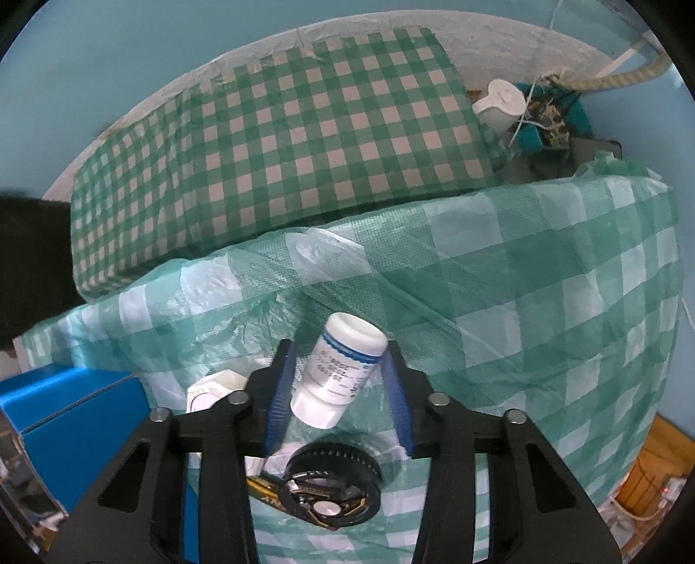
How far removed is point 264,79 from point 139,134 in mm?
373

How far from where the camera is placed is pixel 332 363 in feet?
0.340

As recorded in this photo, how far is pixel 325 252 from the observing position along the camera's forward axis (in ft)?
0.407

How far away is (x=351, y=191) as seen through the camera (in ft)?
1.469

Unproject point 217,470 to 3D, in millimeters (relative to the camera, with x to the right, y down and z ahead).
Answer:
(-28, 46, 48)

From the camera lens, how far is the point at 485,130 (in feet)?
1.844

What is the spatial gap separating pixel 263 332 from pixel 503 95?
0.792m

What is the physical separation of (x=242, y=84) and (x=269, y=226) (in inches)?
13.42

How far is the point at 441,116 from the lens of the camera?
16.17 inches

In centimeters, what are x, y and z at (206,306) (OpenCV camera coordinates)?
(-7.1, 1.4, 13.4)

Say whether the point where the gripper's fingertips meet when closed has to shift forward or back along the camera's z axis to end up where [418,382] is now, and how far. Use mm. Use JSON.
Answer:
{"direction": "back", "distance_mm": 43}

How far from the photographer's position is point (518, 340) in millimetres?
116

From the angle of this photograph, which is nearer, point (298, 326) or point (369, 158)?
point (298, 326)

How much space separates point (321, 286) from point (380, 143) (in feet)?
1.358

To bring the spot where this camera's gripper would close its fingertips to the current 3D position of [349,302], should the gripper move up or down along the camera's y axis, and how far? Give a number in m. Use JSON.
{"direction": "up", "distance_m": 0.026}

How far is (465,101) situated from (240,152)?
0.460 meters

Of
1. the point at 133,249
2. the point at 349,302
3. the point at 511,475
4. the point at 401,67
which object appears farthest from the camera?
the point at 133,249

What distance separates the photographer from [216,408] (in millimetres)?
70

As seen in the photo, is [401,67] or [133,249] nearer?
[401,67]

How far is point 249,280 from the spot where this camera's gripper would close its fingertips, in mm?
58

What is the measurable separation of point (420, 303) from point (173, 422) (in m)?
0.112

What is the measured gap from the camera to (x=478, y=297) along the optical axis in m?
0.117

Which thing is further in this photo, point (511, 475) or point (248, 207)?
point (248, 207)

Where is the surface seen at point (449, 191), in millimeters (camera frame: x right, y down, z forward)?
(200, -157, 425)

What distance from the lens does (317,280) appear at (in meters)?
0.126

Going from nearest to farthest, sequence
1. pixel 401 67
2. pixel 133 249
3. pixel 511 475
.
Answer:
pixel 511 475 → pixel 401 67 → pixel 133 249

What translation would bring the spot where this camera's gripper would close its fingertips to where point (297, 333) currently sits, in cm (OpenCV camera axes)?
(-2.0, -1.0, 0.0)
